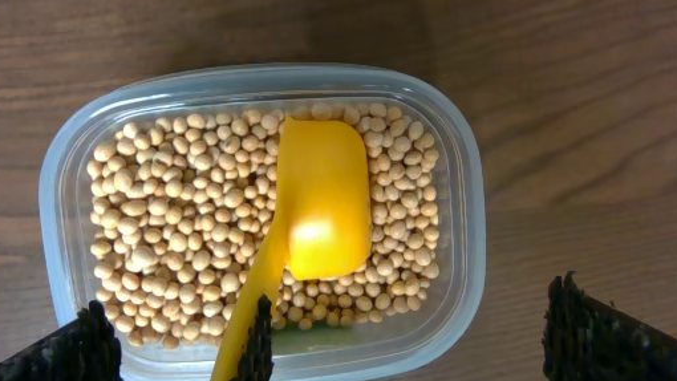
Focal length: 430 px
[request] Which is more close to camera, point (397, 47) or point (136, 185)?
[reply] Looking at point (397, 47) and point (136, 185), what sits nearer the lens is point (136, 185).
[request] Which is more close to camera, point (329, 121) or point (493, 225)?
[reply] Looking at point (329, 121) and point (493, 225), what sits nearer the lens is point (329, 121).
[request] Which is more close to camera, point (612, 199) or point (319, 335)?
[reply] Looking at point (612, 199) and point (319, 335), what sits nearer the lens is point (319, 335).
